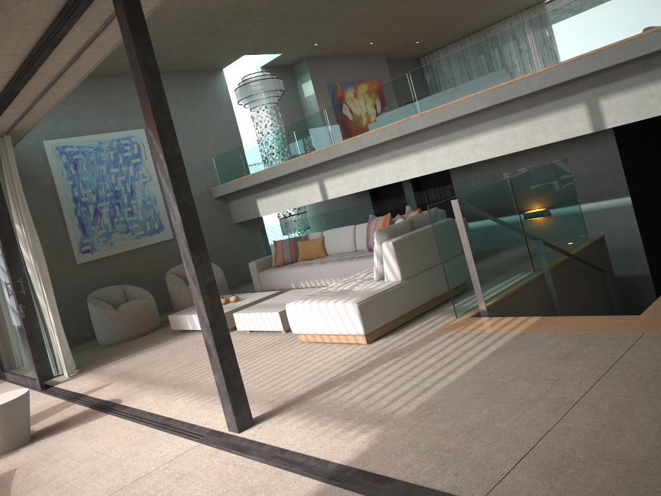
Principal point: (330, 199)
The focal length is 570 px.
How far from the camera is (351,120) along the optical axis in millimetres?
8243

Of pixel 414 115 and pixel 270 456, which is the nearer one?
pixel 270 456

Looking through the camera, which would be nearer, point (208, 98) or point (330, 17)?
point (330, 17)

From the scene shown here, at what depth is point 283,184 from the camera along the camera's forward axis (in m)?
9.82

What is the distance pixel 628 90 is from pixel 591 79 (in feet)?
1.24

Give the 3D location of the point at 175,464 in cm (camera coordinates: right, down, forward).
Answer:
(-92, 157, 338)

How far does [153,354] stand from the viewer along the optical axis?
22.0 ft

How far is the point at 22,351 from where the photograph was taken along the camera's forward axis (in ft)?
22.0

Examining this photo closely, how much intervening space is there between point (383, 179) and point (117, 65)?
5.01 meters

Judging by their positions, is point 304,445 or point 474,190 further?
point 474,190

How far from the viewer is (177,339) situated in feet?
23.8

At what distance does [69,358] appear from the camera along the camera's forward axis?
675 cm

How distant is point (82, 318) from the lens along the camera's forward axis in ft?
29.9

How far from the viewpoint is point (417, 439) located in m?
2.84

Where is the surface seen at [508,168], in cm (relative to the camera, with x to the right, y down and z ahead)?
(266, -47, 854)

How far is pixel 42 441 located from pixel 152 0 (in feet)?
11.6

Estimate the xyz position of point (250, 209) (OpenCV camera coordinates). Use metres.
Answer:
(-1.49, 0.18, 10.68)

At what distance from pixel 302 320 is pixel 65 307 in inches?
215

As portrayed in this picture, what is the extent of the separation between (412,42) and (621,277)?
8.05m

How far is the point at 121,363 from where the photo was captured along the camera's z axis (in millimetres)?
6649

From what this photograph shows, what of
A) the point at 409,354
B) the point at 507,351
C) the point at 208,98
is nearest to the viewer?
the point at 507,351

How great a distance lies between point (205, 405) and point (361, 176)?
188 inches

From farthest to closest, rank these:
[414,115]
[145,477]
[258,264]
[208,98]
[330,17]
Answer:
1. [208,98]
2. [330,17]
3. [258,264]
4. [414,115]
5. [145,477]
